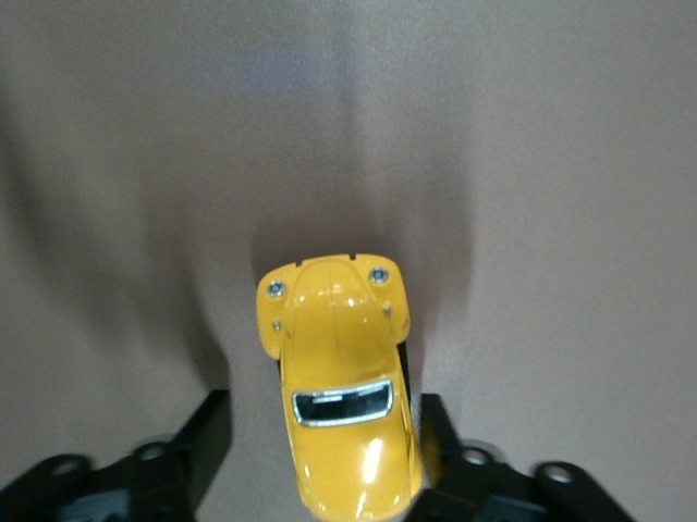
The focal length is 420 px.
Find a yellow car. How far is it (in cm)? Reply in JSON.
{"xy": [332, 312], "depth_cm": 12.2}
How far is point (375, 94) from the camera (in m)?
0.128
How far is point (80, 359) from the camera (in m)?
0.152
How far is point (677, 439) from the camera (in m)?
0.181
